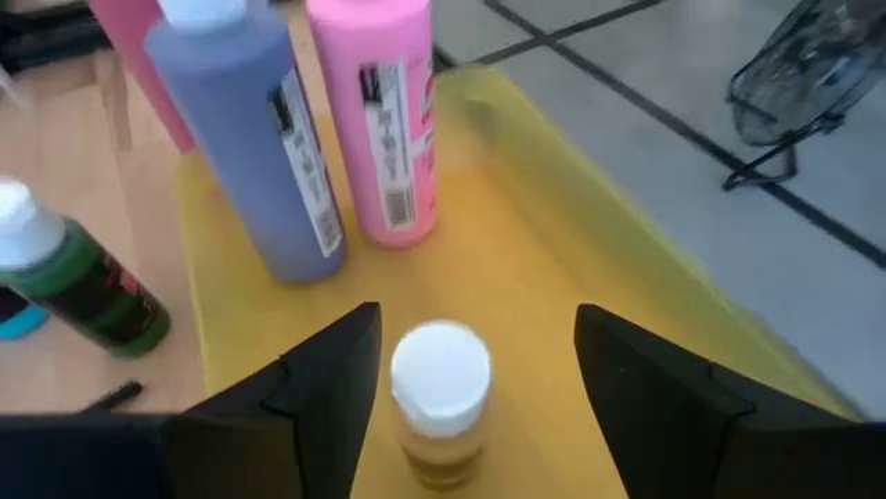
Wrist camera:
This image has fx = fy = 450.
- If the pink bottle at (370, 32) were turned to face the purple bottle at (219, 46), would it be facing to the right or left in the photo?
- Left.
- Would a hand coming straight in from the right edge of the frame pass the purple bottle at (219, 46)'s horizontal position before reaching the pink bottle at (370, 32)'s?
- No.
